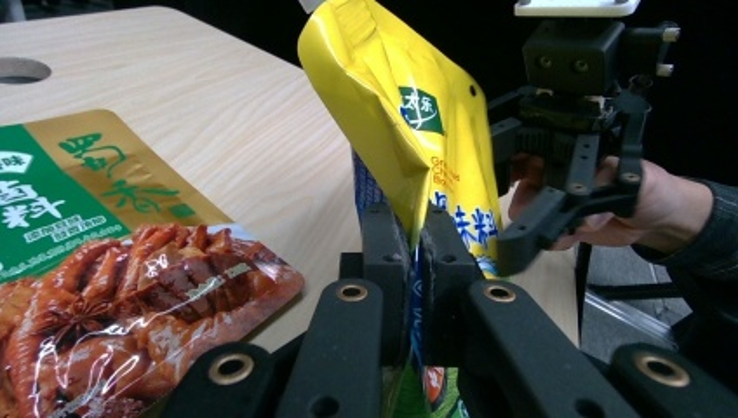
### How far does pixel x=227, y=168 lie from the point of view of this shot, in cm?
It's roughly 31.2 centimeters from the lens.

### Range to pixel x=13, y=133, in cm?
25.8 centimeters, roughly.

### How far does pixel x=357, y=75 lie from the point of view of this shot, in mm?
It's 105 millimeters away.

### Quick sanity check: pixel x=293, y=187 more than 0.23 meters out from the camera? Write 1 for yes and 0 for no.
1

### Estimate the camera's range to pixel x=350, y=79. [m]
Its depth is about 0.101 meters.

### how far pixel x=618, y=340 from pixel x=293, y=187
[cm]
Around 129.8 centimeters, point to point.

